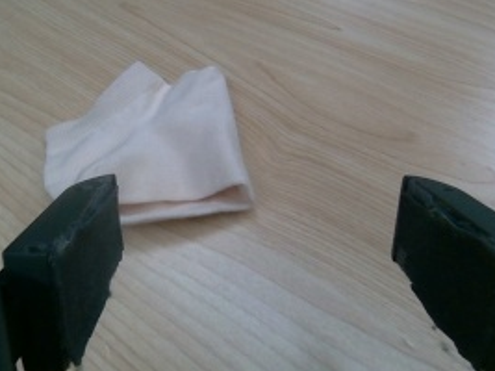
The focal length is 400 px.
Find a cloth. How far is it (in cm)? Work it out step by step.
Pixel: (152, 136)
Edge pixels: (47, 154), (236, 131)
Size in pixels = √((236 - 47)² + (154 - 131)²) = 190 px
True size ≈ 9.7 cm
Depth = focal length × true size / size in pixels = 400 × 9.7 / 190 = 20.4 cm
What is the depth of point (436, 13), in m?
0.263
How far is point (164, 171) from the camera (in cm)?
19.6
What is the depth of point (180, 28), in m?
0.266
